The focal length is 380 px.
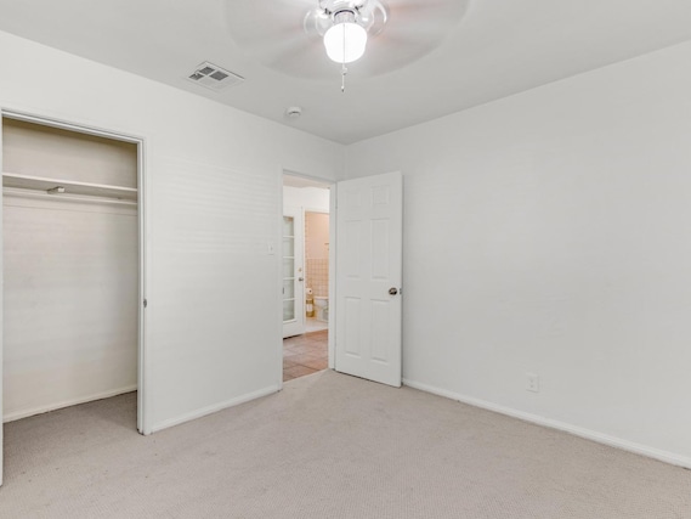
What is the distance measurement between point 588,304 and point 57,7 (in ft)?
11.7

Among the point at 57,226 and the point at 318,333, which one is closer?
the point at 57,226

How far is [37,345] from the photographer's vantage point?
3028mm

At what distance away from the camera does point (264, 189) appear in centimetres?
340

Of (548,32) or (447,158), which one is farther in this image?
(447,158)

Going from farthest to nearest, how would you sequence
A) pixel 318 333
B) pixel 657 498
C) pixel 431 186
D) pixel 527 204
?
pixel 318 333, pixel 431 186, pixel 527 204, pixel 657 498

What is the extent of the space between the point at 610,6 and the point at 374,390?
316 centimetres

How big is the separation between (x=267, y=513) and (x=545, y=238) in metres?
2.49

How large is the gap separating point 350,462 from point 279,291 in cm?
169

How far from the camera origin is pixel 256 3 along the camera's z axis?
1706 millimetres

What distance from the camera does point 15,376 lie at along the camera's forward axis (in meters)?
2.92

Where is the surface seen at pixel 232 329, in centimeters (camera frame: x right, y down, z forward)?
(-94, 59, 319)

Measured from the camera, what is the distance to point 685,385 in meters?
2.23

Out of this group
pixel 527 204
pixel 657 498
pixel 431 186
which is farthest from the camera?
pixel 431 186

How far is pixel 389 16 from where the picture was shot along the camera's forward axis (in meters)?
1.76

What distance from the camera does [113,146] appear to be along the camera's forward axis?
3.36 metres

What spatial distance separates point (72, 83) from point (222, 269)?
1549 millimetres

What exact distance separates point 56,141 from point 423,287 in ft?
10.9

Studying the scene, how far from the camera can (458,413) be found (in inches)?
118

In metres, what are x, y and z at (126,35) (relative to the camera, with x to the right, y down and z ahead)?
(-1.25, -1.28, 2.18)

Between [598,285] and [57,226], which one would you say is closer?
[598,285]

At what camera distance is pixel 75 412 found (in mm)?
3038

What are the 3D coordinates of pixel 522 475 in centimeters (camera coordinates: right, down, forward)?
(101, 123, 214)
